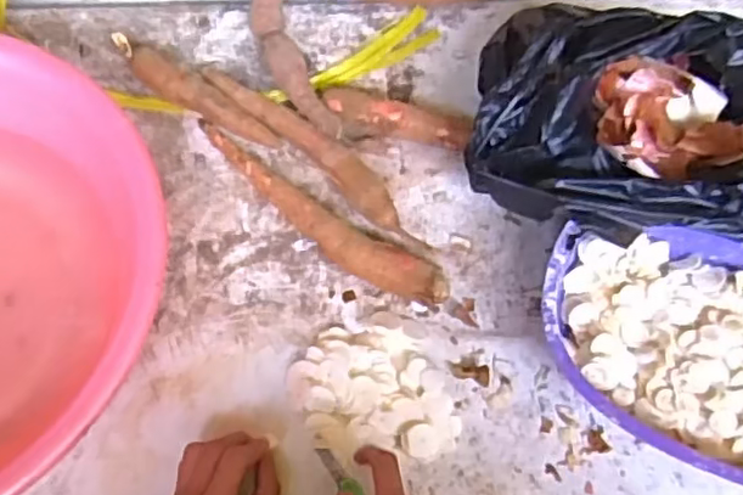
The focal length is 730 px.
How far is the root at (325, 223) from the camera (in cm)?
63.5
